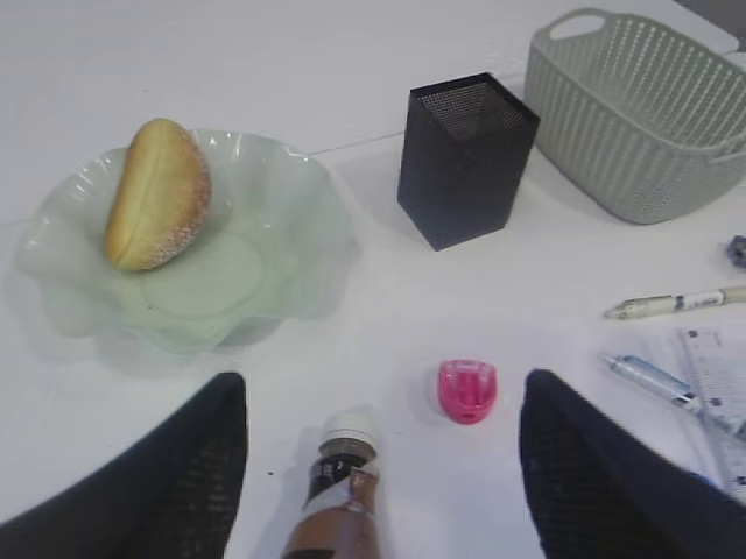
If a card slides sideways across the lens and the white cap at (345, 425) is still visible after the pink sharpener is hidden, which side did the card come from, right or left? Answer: Right
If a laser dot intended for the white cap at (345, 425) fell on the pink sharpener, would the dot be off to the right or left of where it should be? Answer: Right
